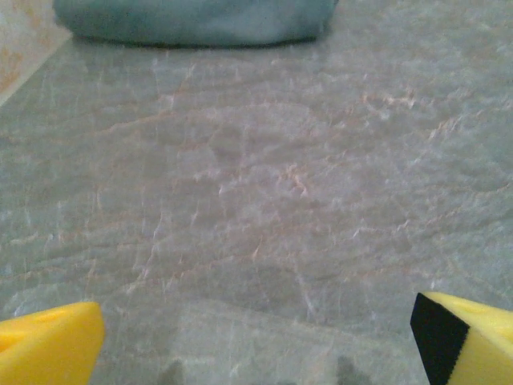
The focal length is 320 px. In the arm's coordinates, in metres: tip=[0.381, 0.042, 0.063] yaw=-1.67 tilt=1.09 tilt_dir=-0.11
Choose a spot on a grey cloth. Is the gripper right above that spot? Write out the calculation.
Grey cloth: pixel (225, 23)
Going straight down, the gripper lands at: (257, 346)
Offset right in the picture ≈ -0.023 m
Offset up in the picture ≈ 0.241 m
Picture right, in the arm's axes = (cos(yaw), sin(yaw)) = (cos(-1.67), sin(-1.67)) = (-0.099, -0.995)
Picture up, in the arm's axes = (-sin(yaw), cos(yaw)) = (0.995, -0.099)
Move = offset right · picture right + offset up · picture up = -0.023 · (-0.099, -0.995) + 0.241 · (0.995, -0.099) = (0.242, -0.001) m
New position = tip + move = (0.381, 0.042) + (0.242, -0.001) = (0.623, 0.041) m
Distance to move = √(0.242² + (-0.001)²) = 0.242 m
Lined up (within 0.02 m)? 0.242 ≥ 0.02, so no
